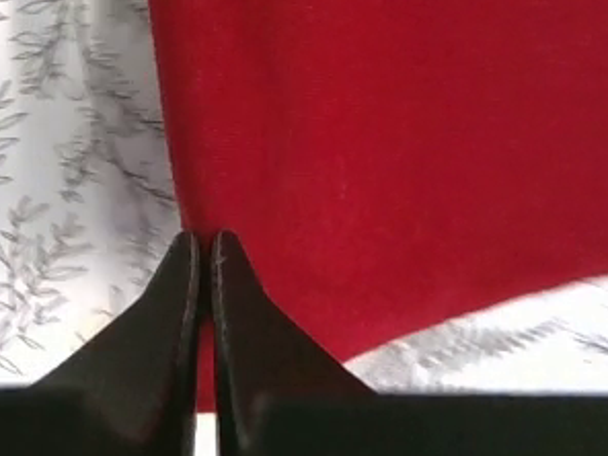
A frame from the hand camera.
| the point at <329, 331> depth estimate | 21.9 cm |
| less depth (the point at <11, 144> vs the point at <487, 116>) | the point at <11, 144> |
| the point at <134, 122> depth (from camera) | 19.0 cm |
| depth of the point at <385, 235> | 21.5 cm |
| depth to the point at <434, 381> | 24.3 cm |
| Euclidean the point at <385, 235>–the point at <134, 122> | 7.1 cm |
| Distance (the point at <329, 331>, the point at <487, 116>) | 7.0 cm |
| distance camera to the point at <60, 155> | 18.6 cm |
